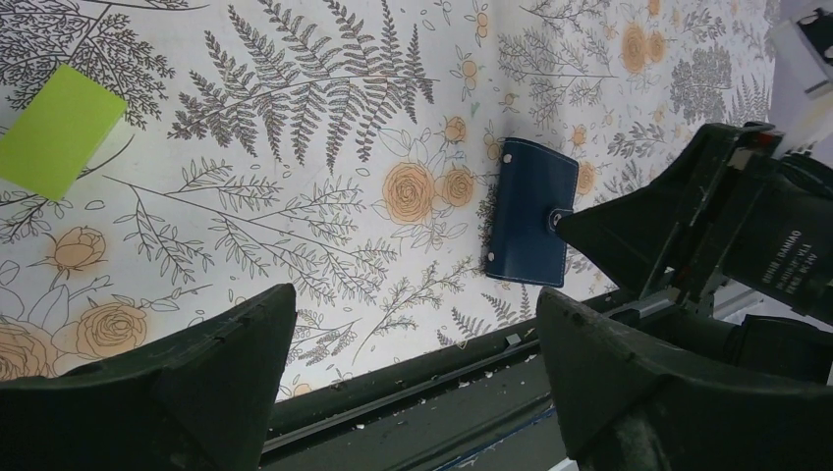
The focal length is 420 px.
Relative to the jaws, the side-to-side position of the lime green block is 5.6 inches to the left.
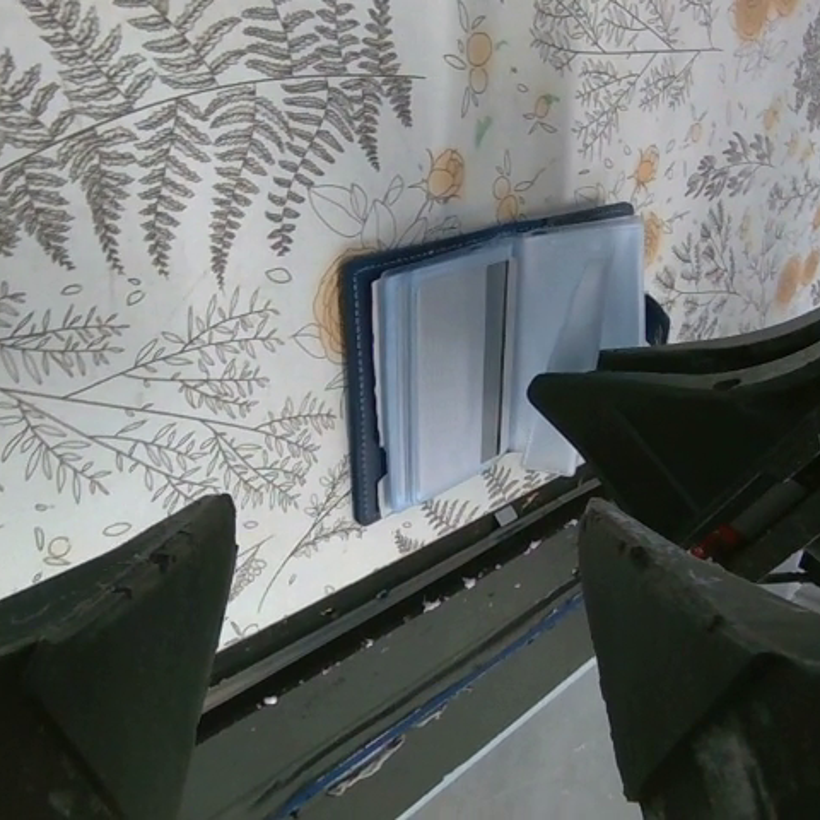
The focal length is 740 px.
Relative to the jaws, the side-to-side position of the wallet is 1.1 inches to the right.
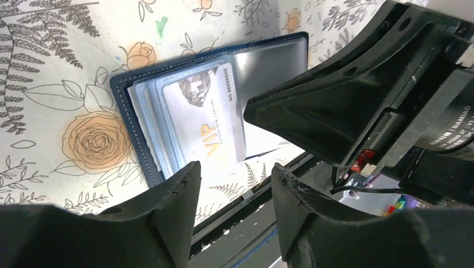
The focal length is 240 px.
Relative to the jaws, the side-to-side position of the card holder @ (267,61) is 1.0 inches to the right.
